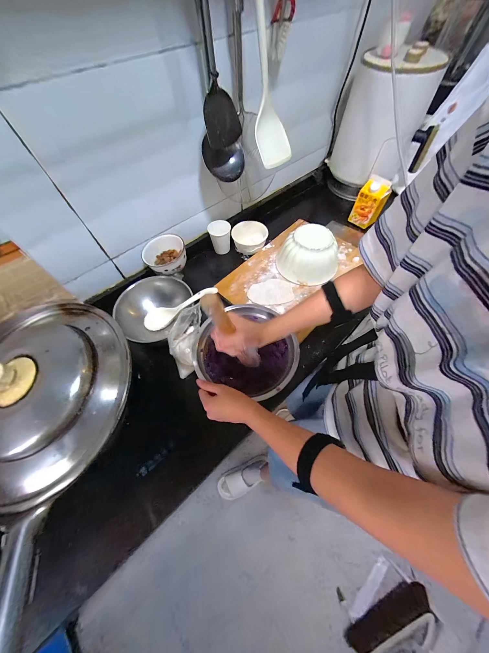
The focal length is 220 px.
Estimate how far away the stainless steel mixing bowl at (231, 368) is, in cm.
51.4
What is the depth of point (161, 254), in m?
0.573
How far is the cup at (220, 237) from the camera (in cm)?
71.1
